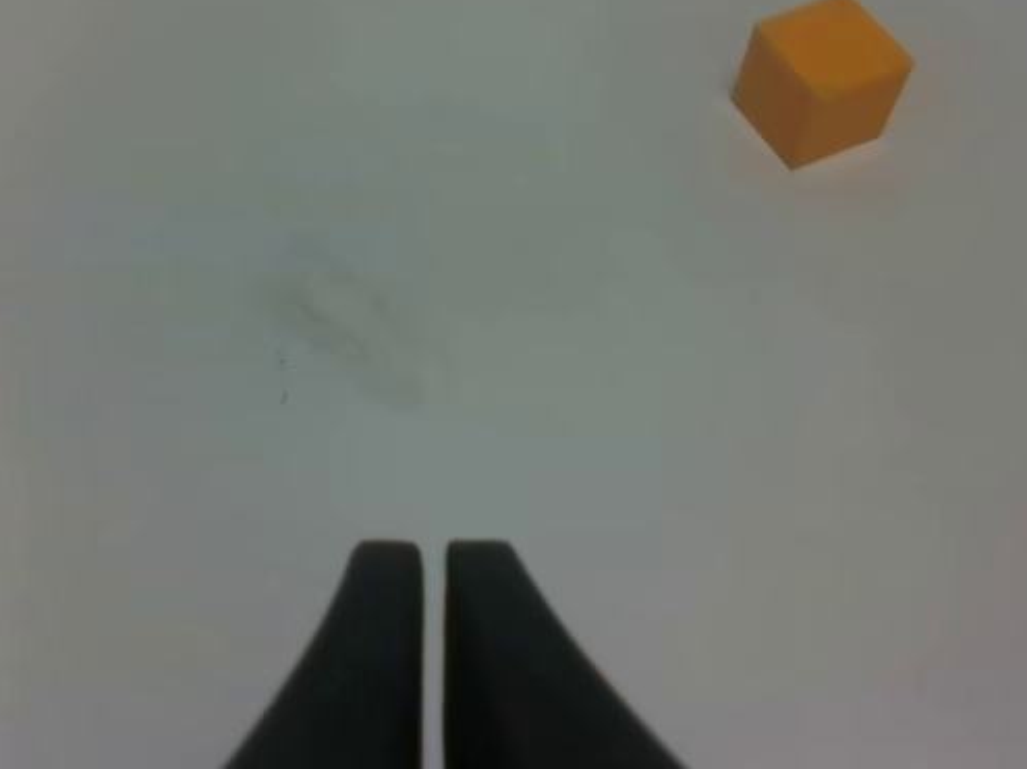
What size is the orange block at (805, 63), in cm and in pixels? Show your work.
Real size ~ 5.3 cm
Edges: (768, 22), (872, 137)
Apparent size = sqrt((872 - 768)**2 + (137 - 22)**2) = 155 px
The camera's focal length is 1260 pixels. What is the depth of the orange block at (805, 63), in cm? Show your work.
Depth = focal length * real size / apparent size = 1260 * 5.3 / 155 = 43.1 cm
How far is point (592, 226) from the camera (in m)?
0.40
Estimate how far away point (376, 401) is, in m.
0.37
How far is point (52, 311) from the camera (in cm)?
39.0
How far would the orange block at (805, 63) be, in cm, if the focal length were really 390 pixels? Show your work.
Depth = focal length * real size / apparent size = 390 * 5.3 / 155 = 13.3 cm
